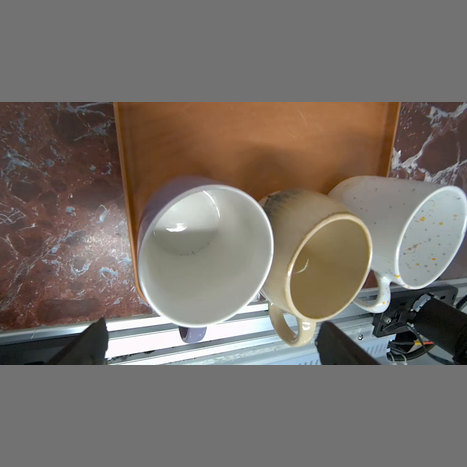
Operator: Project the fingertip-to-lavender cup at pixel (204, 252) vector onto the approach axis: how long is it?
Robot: About 11 cm.
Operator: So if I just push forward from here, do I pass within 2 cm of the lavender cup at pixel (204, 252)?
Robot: No.
